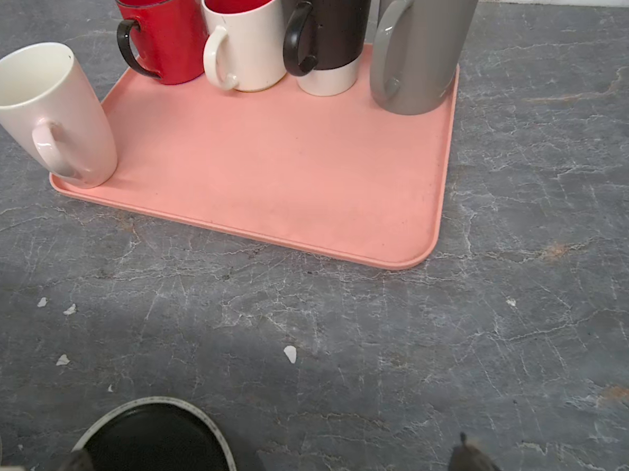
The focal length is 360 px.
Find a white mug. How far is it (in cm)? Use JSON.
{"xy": [18, 90], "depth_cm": 31.9}
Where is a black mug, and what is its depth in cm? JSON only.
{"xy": [311, 9], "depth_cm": 31.0}
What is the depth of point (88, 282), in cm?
31.5
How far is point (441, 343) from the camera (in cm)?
25.2
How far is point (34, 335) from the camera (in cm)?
29.5
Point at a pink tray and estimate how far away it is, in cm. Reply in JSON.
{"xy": [286, 167], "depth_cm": 34.7}
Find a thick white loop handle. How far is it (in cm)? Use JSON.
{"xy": [219, 35], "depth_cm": 34.9}
